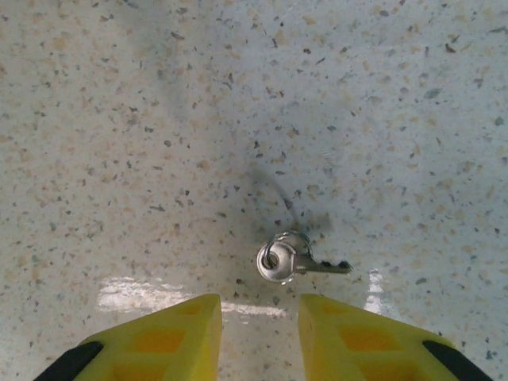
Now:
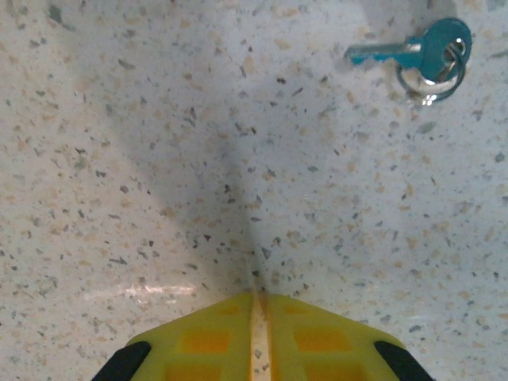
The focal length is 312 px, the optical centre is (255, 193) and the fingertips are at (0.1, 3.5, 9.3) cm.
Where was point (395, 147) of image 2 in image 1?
[405, 110]
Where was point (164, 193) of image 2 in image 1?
[202, 147]
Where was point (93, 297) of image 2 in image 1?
[133, 241]
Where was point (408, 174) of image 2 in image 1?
[416, 134]
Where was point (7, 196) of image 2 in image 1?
[69, 148]
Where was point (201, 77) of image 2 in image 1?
[239, 47]
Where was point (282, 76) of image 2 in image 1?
[307, 47]
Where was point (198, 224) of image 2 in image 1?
[230, 176]
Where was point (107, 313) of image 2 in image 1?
[144, 256]
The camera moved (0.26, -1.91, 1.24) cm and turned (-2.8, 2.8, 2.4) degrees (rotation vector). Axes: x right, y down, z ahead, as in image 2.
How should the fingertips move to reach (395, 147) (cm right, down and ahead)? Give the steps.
Same point in image 1: (405, 110)
Lens distortion: small
Corrected for the turn = (405, 110) rotated by (2.8, -2.8, -2.4) degrees = (385, 90)
Parallax in y = 90 − 147 = -57 px
Pixels from centre = 90 − 193 = -103 px
Depth = (focal length × move down − pixels from centre × move ahead) ÷ parallax = (312 × (-1.91) − (-103) × 1.24) ÷ (-57) = (-595.92 − (-127.72)) ÷ (-57) = -468.2 ÷ (-57) = 8.2 cm
Right of the camera = (x − centre x) × depth ÷ focal length = (395 − 255) × 8.2 ÷ 312 = 3.7 cm
Down from the camera = (y − centre y) × depth ÷ focal length = (147 − 193) × 8.2 ÷ 312 = -1.2 cm
Offset = (right, down, depth) − fingertips = (3.7, -1.2, 8.2) − (0.1, 3.5, 9.3) = (3.6, -4.7, -1.1) cm
Would the fingertips close on that exact spot? no
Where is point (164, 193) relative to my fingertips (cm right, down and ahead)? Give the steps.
Same point in image 1: (202, 147)
Lens distortion: small
Corrected for the turn = (202, 147) rotated by (2.8, -2.8, -2.4) degrees = (183, 133)
Parallax in y = 133 − 193 = -60 px
Pixels from centre = 133 − 193 = -60 px
Depth = (focal length × move down − pixels from centre × move ahead) ÷ parallax = (312 × (-1.91) − (-60) × 1.24) ÷ (-60) = (-595.92 − (-74.4)) ÷ (-60) = -521.52 ÷ (-60) = 8.7 cm
Right of the camera = (x − centre x) × depth ÷ focal length = (164 − 255) × 8.7 ÷ 312 = -2.5 cm
Down from the camera = (y − centre y) × depth ÷ focal length = (193 − 193) × 8.7 ÷ 312 = 0.0 cm
Offset = (right, down, depth) − fingertips = (-2.5, 0.0, 8.7) − (0.1, 3.5, 9.3) = (-2.6, -3.5, -0.6) cm
Would the fingertips close on that exact spot? no
